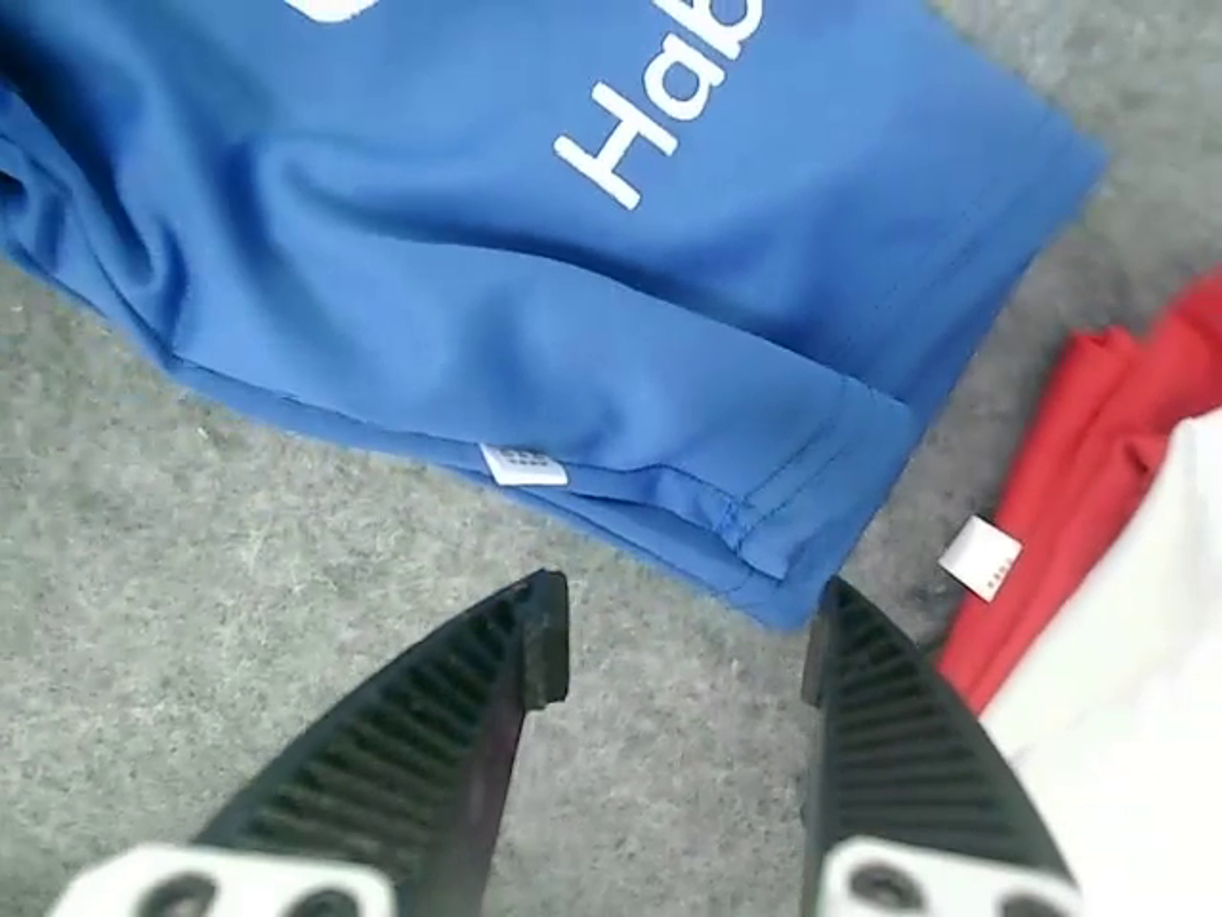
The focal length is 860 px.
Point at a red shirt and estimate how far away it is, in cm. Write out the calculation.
Pixel: (1089, 476)
Edge pixels: (1025, 432), (1130, 515)
Size in pixels = √((1130 − 1025)² + (515 − 432)²) = 134 px
Actual size ≈ 3.0 cm
Depth = focal length × actual size / size in pixels = 860 × 3.0 / 134 = 19.3 cm
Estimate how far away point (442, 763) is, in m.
0.092
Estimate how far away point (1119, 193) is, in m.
0.192
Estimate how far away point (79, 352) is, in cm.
18.9
